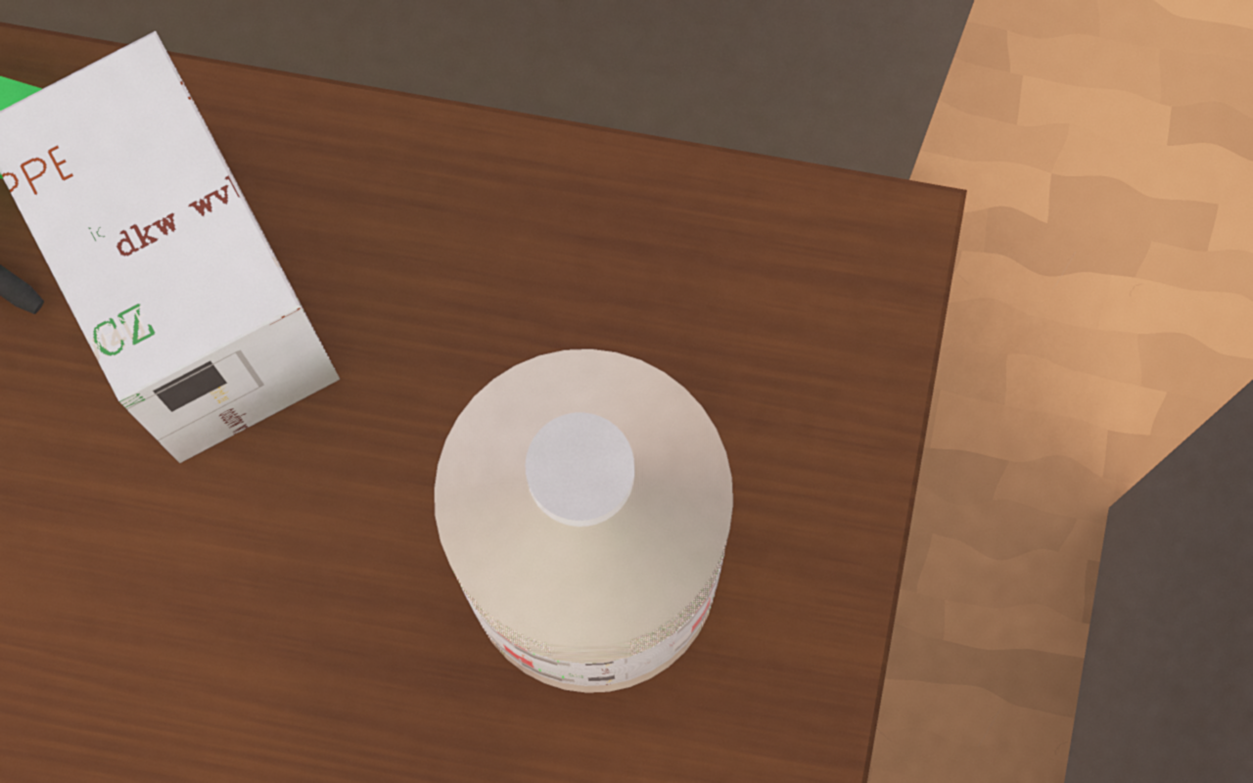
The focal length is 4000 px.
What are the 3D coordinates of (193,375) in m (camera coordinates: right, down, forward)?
(-0.137, -0.005, 1.269)

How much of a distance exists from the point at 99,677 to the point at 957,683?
1.00 m

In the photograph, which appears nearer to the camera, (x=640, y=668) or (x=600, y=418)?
(x=600, y=418)

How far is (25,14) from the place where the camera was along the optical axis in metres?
2.30

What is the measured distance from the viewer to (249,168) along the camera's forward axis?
1.43 metres

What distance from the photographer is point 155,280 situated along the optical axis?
125.1cm

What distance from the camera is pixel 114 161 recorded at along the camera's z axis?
1.26m

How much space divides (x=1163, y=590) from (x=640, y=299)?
25.19 inches

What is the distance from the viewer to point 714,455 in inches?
46.11

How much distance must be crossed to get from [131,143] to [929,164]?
115.7cm

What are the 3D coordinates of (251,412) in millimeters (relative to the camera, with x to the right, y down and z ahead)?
(-130, 7, 1388)

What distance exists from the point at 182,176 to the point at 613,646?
20.9cm

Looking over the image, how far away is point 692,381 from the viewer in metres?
1.42

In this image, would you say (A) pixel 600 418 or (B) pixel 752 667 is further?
(B) pixel 752 667

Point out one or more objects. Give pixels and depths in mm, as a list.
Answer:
- box [159,251]: 1253 mm

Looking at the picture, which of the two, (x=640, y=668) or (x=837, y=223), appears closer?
(x=640, y=668)

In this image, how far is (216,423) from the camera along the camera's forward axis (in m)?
1.37

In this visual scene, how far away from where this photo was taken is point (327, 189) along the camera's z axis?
1426 mm
